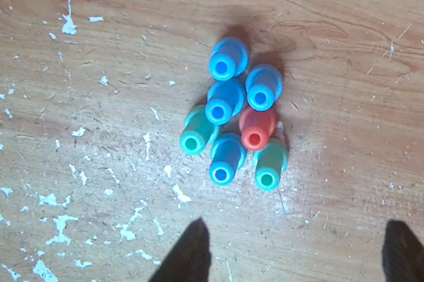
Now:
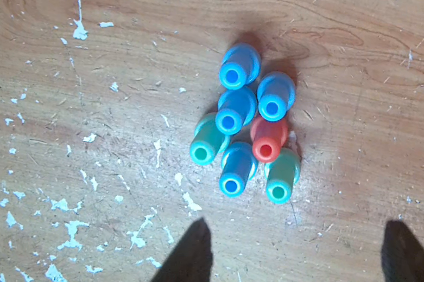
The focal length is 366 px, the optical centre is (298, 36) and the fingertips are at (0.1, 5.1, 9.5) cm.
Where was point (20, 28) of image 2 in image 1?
[8, 23]
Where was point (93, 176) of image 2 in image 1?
[82, 170]
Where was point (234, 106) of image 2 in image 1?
[224, 96]
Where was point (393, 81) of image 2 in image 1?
[376, 72]
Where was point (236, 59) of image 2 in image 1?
[225, 52]
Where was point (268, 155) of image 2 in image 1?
[257, 144]
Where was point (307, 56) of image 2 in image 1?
[294, 49]
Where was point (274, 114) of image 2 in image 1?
[263, 104]
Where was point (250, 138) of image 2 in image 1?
[239, 128]
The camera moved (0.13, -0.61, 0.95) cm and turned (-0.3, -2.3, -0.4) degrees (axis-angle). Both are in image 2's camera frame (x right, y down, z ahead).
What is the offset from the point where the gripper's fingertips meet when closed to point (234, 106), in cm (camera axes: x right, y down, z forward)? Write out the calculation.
Match in image 1: (224, 96)
Lens distortion: small, but non-square pixels can throw off triangulation
Depth by eye: about 23.4 cm
Right of the camera: about -4.1 cm
Down from the camera: about 4.1 cm
From the fingertips = (right, down, depth) - fingertips = (-4.1, 4.1, 23.4) - (0.1, 5.1, 9.5) = (-4.2, -1.0, 13.9) cm
Between the fingers? no
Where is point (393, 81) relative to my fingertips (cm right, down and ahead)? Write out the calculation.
Match in image 1: (376, 72)
Lens distortion: small
Without the rotation = (376, 72) rotated by (0.3, 2.3, 0.4) degrees = (391, 71)
Shift in y = 71 - 81 = -10 px
Pixels from centre = 71 - 36 = 35 px
Depth = (focal length * move down - pixels from centre * move ahead) / shift = (366 * (-0.61) - 35 * 0.95) / (-10) = (-223.26 - 33.25) / (-10) = -256.51 / (-10) = 25.7 cm
Right of the camera: about 6.6 cm
Down from the camera: about 2.9 cm
From the fingertips = (right, down, depth) - fingertips = (6.6, 2.9, 25.7) - (0.1, 5.1, 9.5) = (6.5, -2.2, 16.2) cm
Between the fingers? no
